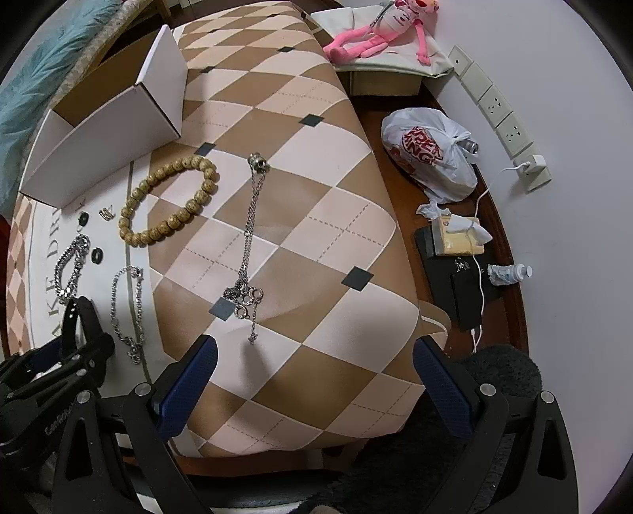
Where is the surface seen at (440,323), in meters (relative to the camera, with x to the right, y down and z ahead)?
(0.129, 0.056, 0.221)

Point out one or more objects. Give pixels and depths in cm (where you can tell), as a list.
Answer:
- pink plush toy [376, 31]
- long necklace [249, 241]
- white plastic bag [431, 154]: 45.3 cm

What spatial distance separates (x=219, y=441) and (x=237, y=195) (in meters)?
0.172

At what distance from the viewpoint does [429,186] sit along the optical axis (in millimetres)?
566

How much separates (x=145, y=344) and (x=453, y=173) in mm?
639

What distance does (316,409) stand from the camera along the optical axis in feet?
0.440

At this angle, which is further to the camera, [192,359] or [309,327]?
[309,327]

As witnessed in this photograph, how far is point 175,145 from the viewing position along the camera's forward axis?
0.158m

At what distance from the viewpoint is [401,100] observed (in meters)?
0.651

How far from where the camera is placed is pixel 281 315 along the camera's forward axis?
5.58 inches

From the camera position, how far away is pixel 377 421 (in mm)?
134

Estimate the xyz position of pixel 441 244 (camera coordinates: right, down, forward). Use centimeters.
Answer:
(30.8, -6.1, 53.7)

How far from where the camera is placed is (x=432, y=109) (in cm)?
50.7

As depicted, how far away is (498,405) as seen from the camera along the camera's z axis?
5.3cm

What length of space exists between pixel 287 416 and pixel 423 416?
127mm

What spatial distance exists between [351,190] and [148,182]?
153 millimetres

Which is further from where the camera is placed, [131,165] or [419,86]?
[419,86]
